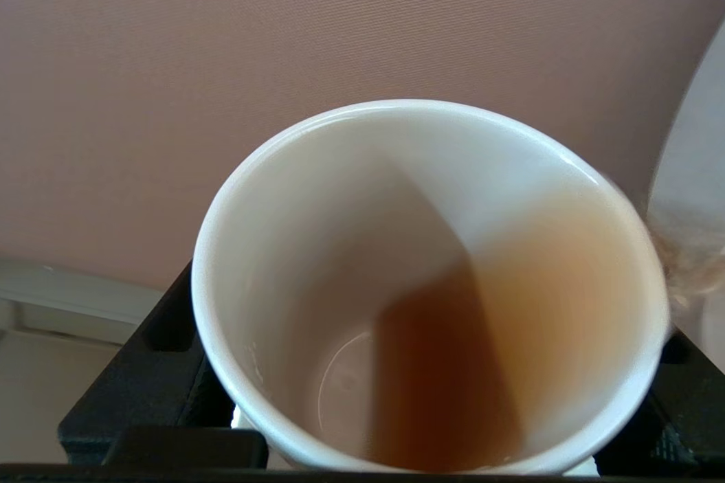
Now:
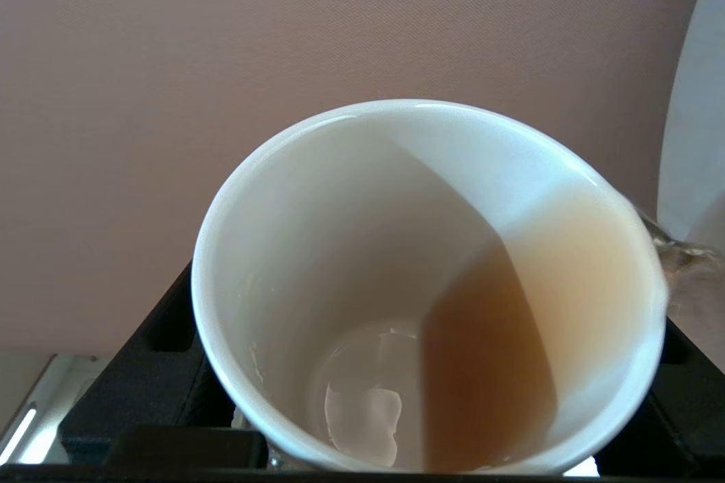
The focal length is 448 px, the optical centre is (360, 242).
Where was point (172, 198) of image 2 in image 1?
[129, 98]
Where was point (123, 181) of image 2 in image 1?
[72, 65]
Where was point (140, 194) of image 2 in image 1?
[91, 85]
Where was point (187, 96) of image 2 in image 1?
out of view
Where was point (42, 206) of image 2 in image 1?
out of view
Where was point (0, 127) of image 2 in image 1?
out of view
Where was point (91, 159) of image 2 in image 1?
[36, 28]
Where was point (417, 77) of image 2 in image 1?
[430, 24]
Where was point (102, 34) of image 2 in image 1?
out of view
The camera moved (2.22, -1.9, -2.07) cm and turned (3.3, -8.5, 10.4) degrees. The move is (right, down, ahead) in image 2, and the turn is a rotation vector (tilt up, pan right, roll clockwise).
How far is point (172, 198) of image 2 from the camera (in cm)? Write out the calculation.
Same point in image 1: (129, 98)
Lens distortion: small
Without the rotation = (129, 98) rotated by (-3.3, 8.5, -10.4) degrees = (192, 169)
Shift in y = 169 - 198 = -29 px
Pixels from centre = 169 - 242 = -73 px
Depth = (focal length * move down - pixels from centre * move ahead) / shift = (448 * (-1.9) - (-73) * (-2.07)) / (-29) = (-851.2 - 151.11) / (-29) = -1002.31 / (-29) = 34.6 cm
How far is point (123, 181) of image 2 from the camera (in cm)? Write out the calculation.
Same point in image 1: (72, 65)
Lens distortion: small
Without the rotation = (72, 65) rotated by (-3.3, 8.5, -10.4) degrees = (140, 150)
Shift in y = 150 - 181 = -31 px
Pixels from centre = 150 - 242 = -92 px
Depth = (focal length * move down - pixels from centre * move ahead) / shift = (448 * (-1.9) - (-92) * (-2.07)) / (-31) = (-851.2 - 190.44) / (-31) = -1041.64 / (-31) = 33.6 cm
